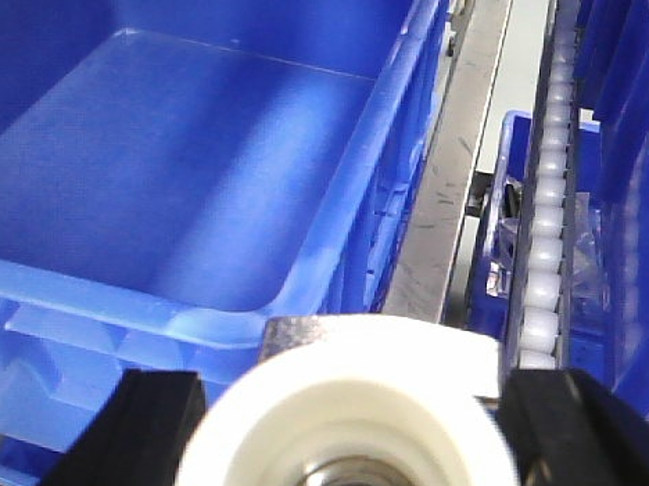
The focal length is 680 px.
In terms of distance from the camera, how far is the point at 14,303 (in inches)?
9.95

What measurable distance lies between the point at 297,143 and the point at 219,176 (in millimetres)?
73

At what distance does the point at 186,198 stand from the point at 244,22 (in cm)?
20.6

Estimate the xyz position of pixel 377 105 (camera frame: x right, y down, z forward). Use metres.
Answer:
(0.026, -0.066, 0.325)

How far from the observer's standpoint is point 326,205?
0.271m

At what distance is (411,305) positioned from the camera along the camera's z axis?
0.470 metres

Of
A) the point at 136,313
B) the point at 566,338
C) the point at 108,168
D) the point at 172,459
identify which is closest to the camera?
the point at 172,459

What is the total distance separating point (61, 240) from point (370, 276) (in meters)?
0.223

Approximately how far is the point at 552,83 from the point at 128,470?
2.010ft

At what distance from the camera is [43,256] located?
47.7 centimetres

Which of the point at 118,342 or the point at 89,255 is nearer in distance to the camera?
the point at 118,342

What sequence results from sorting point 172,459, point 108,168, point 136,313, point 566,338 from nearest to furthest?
point 172,459 → point 136,313 → point 566,338 → point 108,168

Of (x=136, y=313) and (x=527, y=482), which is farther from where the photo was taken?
(x=136, y=313)

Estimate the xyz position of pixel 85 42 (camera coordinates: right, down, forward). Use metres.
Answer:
(-0.213, -0.180, 0.623)

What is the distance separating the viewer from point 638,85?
1.385ft

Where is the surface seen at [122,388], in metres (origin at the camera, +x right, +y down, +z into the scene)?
(-0.029, 0.021, 0.103)

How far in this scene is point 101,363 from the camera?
0.890 feet

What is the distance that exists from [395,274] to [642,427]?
0.392m

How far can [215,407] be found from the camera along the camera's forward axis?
0.092 metres

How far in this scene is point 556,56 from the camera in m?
0.655

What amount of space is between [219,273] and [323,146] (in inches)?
5.95

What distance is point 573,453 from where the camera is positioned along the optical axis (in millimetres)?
88

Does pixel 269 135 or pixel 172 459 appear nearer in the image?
pixel 172 459
